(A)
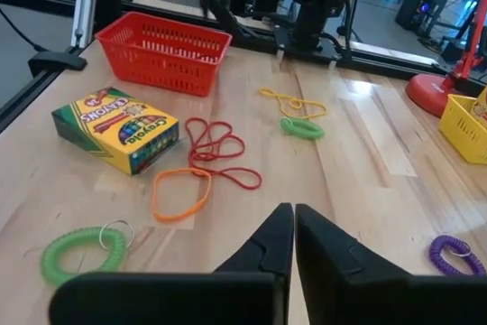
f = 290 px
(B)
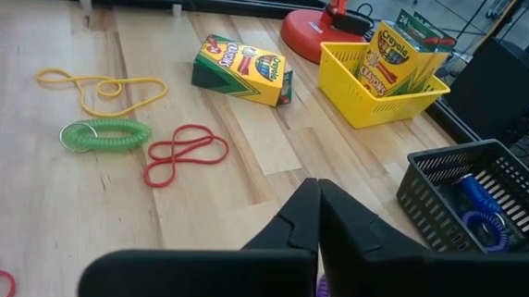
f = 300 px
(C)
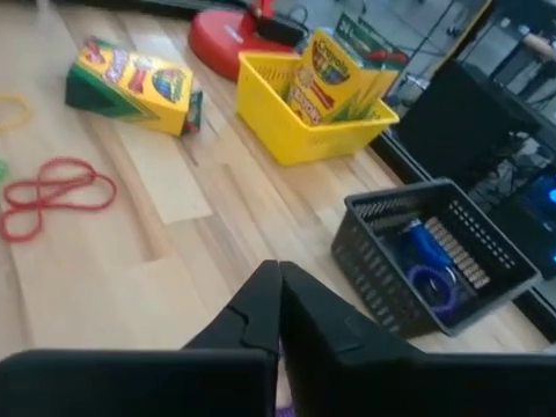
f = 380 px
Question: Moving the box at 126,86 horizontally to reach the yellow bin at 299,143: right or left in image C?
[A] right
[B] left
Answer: A

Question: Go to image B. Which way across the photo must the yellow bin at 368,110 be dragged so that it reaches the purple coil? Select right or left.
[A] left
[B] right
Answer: B

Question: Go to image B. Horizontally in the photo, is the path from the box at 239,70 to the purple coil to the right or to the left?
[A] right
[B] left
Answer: A

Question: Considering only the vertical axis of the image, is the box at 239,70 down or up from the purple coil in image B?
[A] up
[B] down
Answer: A

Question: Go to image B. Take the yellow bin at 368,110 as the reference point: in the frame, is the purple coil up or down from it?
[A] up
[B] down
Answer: B

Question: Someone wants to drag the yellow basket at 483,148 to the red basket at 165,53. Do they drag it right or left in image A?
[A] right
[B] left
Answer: B

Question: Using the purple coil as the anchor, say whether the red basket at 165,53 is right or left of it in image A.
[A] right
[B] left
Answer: B

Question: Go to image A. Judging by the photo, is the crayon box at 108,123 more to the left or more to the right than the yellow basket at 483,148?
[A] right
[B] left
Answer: B

